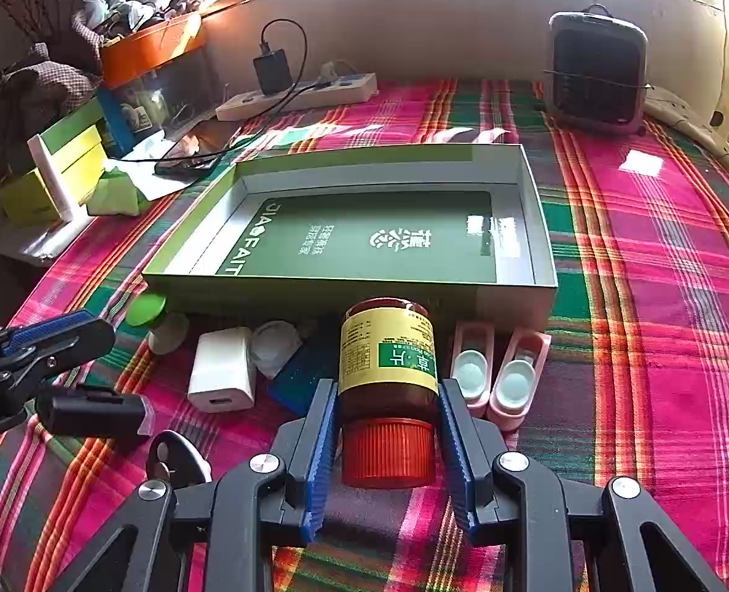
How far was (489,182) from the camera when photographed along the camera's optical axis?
27.5 cm

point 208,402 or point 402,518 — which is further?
point 208,402

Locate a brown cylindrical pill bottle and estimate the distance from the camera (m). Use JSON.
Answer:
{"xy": [390, 369], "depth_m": 0.106}

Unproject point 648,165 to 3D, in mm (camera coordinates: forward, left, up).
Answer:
(277, -277, 129)

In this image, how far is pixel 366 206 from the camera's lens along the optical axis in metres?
0.28

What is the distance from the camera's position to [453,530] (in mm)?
125

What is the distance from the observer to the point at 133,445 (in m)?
0.17

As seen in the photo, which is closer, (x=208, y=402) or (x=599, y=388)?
(x=599, y=388)

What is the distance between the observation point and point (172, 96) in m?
0.57

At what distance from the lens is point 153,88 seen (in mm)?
528

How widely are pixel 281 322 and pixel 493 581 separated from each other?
0.16 m

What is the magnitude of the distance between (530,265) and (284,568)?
0.21m

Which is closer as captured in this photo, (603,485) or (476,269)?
(603,485)

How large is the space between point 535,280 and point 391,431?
14.8cm

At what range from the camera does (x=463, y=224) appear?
0.25m

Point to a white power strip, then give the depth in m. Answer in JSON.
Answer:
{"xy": [303, 101], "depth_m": 0.494}

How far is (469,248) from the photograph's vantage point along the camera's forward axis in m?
0.23

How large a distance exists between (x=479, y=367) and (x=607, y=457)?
2.88 inches

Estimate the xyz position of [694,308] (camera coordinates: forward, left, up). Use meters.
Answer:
(0.164, -0.199, -0.008)
